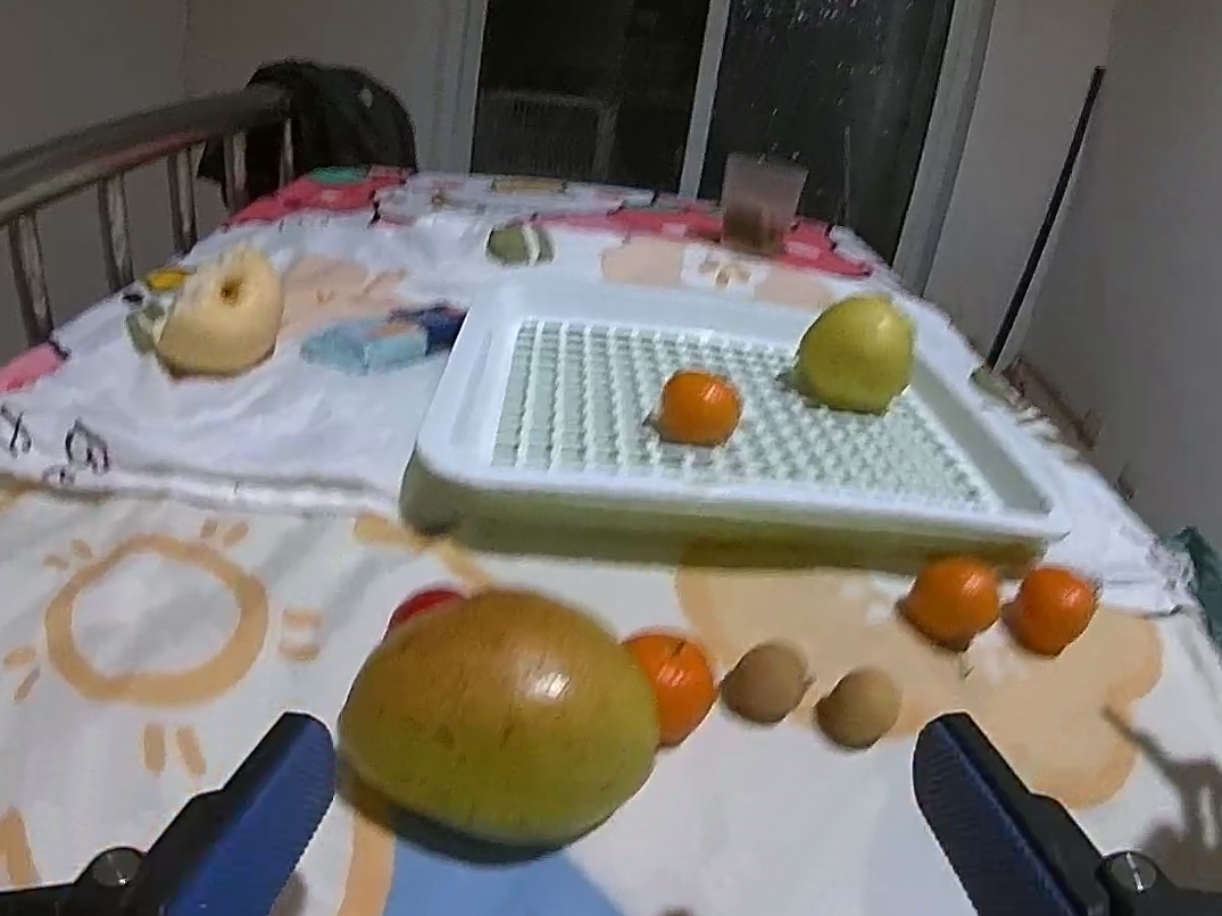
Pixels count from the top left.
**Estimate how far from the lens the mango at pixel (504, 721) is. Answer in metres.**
Around 0.152 m

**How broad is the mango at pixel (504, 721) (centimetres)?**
Around 7.8 cm

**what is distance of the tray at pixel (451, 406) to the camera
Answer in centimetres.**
Around 30.0 cm

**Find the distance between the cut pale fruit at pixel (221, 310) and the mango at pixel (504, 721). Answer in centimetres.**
Around 32.0 cm

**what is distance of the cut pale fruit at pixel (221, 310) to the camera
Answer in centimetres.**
Around 34.0 cm

